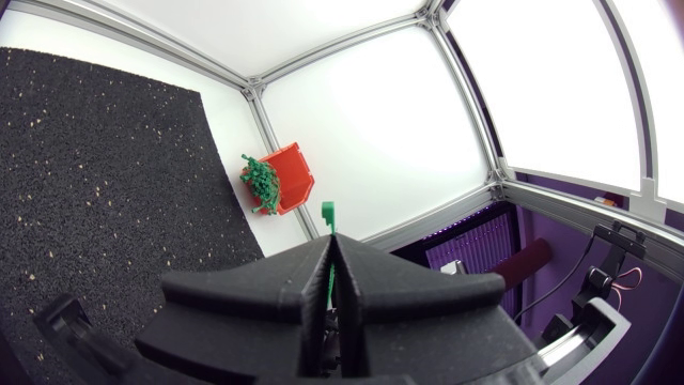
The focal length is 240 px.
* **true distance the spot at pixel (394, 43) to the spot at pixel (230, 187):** 758 mm
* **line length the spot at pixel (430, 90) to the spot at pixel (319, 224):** 654 mm
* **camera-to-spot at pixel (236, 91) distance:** 758 mm
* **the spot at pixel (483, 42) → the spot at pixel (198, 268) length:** 903 mm
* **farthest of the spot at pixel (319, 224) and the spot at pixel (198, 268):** the spot at pixel (319, 224)
